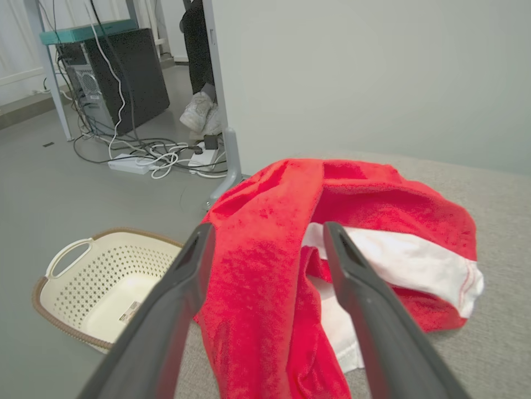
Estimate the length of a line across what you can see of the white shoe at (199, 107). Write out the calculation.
Physical size ≈ 16.6 cm
Edge pixels: (188, 128), (207, 95)
Size in the image = √((207 - 188)² + (128 - 95)²) = 38 px
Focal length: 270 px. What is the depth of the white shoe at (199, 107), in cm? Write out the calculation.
Depth = focal length · physical size / size in the image = 270 · 16.6 / 38 = 117.9 cm
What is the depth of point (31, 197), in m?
1.084
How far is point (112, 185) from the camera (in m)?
1.121
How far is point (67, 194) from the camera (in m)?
1.085
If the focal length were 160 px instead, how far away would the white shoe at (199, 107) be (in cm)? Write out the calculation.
Depth = focal length · physical size / size in the image = 160 · 16.6 / 38 = 69.9 cm
